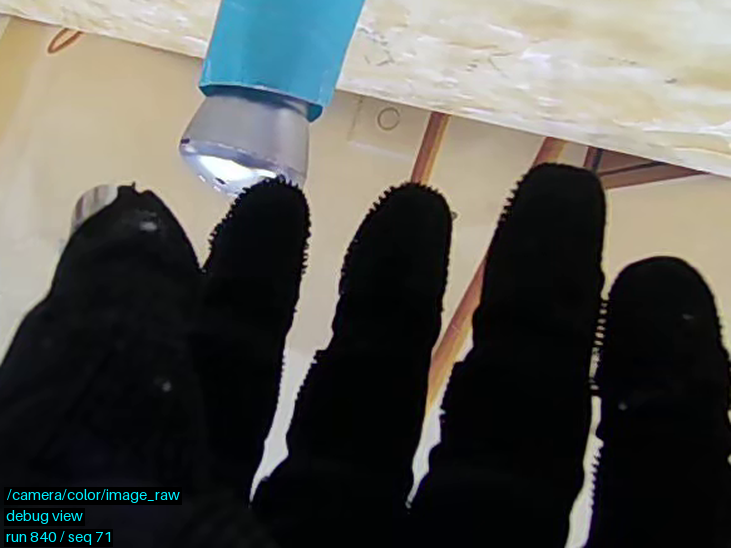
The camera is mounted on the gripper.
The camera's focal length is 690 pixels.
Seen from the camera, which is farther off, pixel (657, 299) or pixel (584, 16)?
I think pixel (584, 16).
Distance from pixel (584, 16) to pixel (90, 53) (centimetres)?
I get 36.1 centimeters.
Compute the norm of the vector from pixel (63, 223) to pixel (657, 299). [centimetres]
Roughly 41.9 centimeters in a straight line.
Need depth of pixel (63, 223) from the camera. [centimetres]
Maybe 45.2 centimeters.
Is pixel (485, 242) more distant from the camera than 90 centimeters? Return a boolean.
False
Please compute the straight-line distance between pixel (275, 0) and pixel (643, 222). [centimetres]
Close to 29.4 centimeters.
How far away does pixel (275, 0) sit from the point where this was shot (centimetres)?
Depth: 17.8 centimeters.
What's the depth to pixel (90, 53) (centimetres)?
I'd estimate 46.8 centimeters.
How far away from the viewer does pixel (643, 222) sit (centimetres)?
I'd say 40.9 centimeters.
